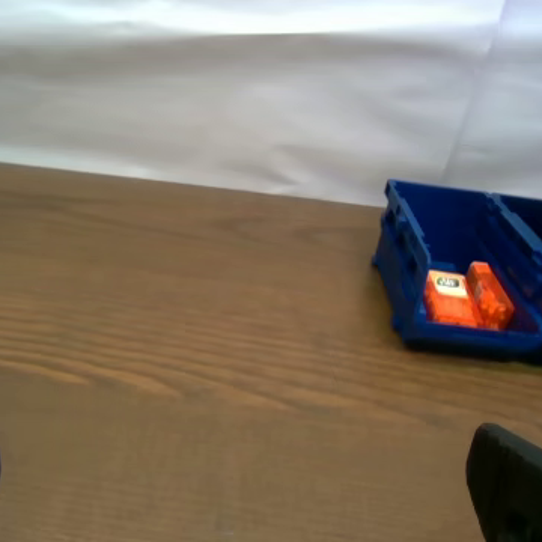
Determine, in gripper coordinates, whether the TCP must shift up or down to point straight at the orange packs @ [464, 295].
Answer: down
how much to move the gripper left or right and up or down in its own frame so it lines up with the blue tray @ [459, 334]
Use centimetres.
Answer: right 16.0, down 12.8
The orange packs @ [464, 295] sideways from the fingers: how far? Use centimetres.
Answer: right 17.7
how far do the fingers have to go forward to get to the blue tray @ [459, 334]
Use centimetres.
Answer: 24.1
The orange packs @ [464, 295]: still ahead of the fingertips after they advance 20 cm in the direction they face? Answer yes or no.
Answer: Yes.
